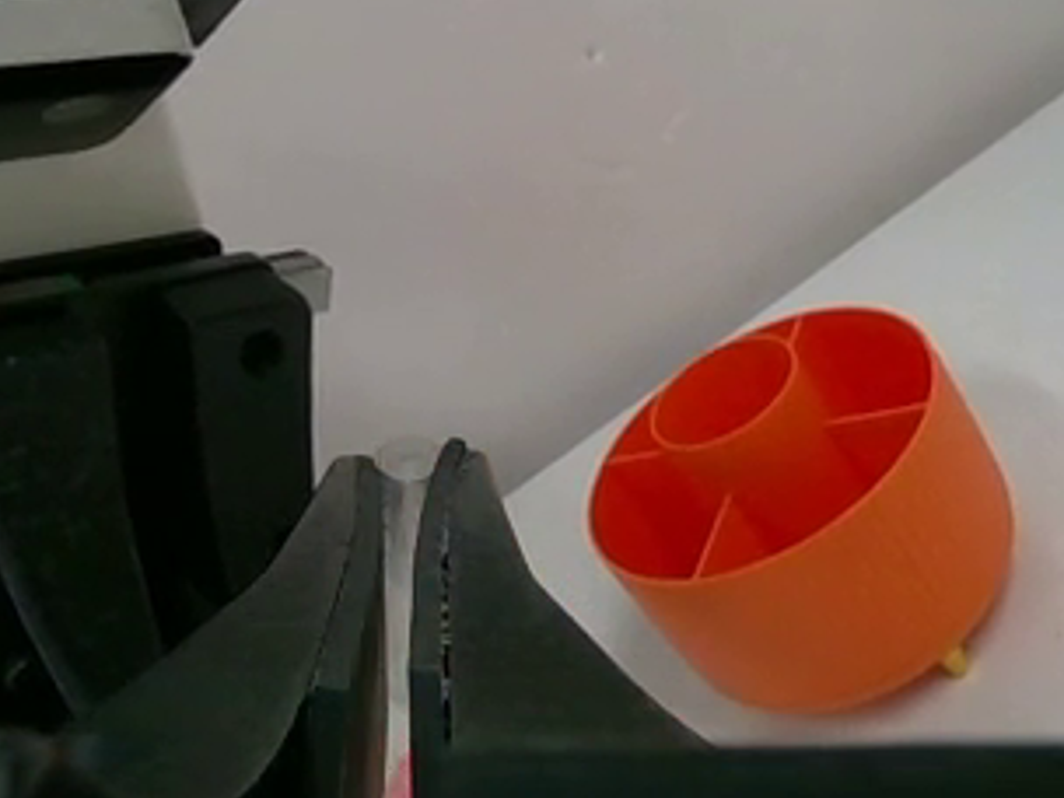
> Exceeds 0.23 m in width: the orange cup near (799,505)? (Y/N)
N
